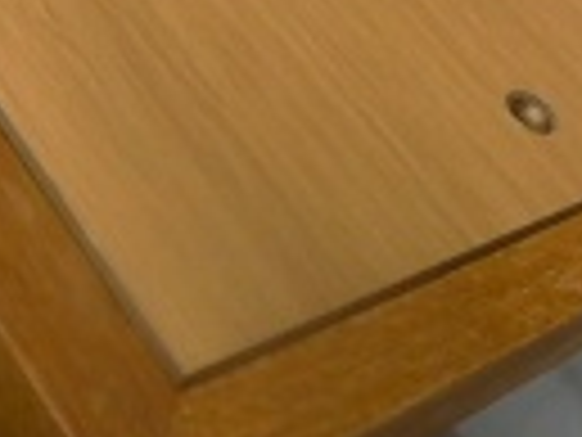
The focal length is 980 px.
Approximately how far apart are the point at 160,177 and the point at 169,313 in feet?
0.04

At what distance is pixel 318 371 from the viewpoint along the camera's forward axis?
7.4 cm

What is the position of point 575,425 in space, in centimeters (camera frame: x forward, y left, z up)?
(12.5, -3.6, -2.6)

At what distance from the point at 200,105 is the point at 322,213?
0.01 meters

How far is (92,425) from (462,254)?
38 millimetres

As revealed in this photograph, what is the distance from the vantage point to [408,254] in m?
0.09

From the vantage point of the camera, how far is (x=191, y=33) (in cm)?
9.4

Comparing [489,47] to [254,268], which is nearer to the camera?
[254,268]

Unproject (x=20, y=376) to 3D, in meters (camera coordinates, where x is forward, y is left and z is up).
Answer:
(0.066, 0.019, -0.011)

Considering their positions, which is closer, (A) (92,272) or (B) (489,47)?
(A) (92,272)

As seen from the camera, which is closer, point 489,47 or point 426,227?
point 426,227

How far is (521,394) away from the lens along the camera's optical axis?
4.98 inches

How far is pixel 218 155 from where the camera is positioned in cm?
8.5

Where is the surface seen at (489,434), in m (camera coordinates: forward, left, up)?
(0.122, -0.025, -0.027)

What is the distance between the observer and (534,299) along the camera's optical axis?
0.09 meters

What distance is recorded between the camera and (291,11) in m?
0.10

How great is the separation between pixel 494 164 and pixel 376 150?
0.042ft

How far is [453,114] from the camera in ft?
0.33

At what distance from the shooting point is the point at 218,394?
0.07 meters
